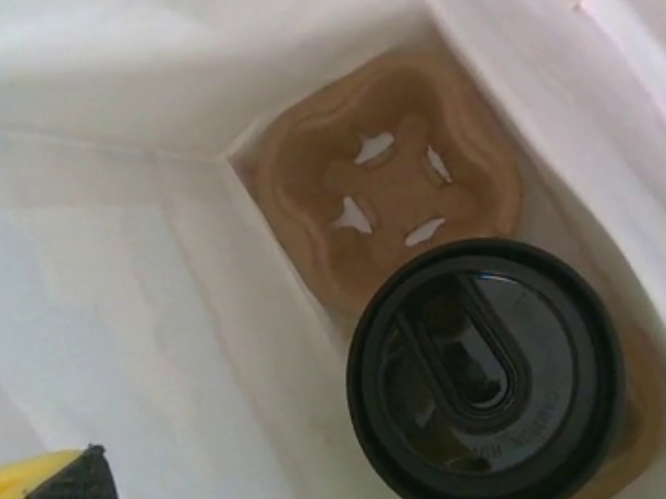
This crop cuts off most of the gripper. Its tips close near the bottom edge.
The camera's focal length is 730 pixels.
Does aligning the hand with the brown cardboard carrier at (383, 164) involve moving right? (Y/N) N
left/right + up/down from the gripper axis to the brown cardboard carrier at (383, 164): 0.029 m left, then 0.062 m down
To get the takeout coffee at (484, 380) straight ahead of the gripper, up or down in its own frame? down
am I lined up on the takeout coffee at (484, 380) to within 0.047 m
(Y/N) N
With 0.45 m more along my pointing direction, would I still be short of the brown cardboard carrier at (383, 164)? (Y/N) N
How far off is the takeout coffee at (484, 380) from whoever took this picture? ~0.217 m
